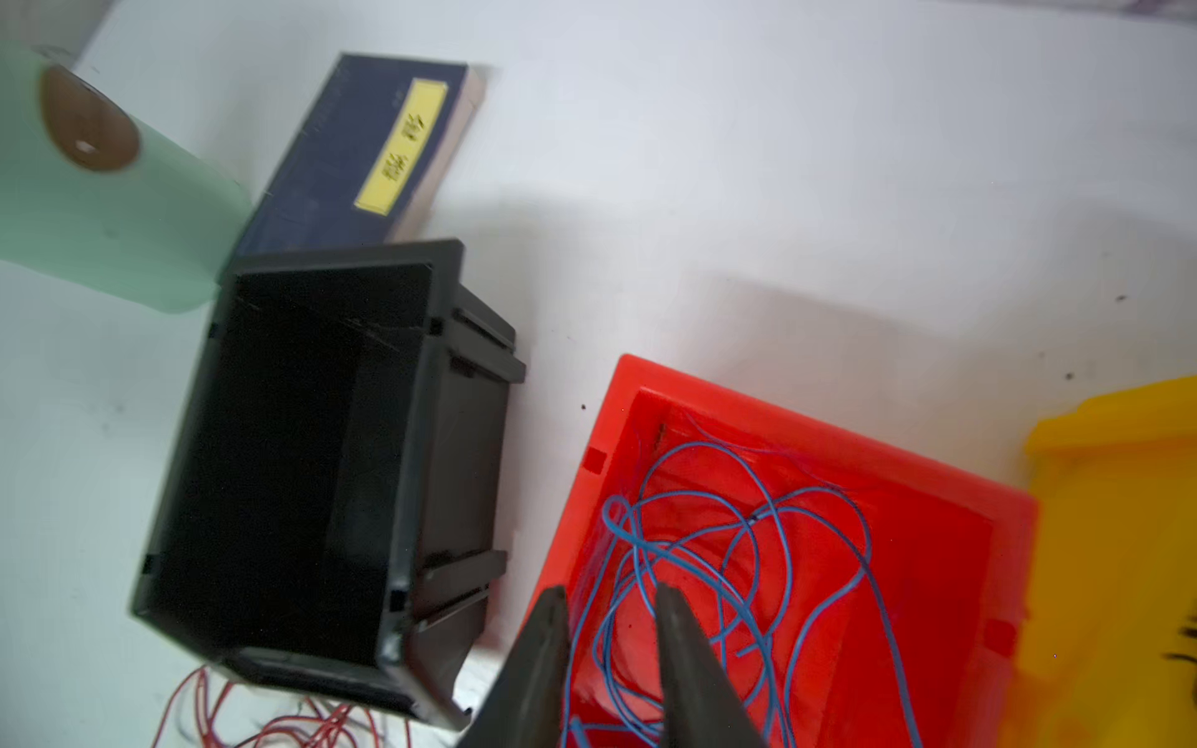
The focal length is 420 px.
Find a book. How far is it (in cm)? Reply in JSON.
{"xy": [363, 167], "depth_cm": 28.0}
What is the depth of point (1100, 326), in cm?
18.0
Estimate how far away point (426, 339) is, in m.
0.156
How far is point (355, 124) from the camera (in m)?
0.292
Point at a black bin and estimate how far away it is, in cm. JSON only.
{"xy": [322, 565], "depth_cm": 22.6}
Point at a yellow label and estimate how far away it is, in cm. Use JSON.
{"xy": [426, 95], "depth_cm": 27.9}
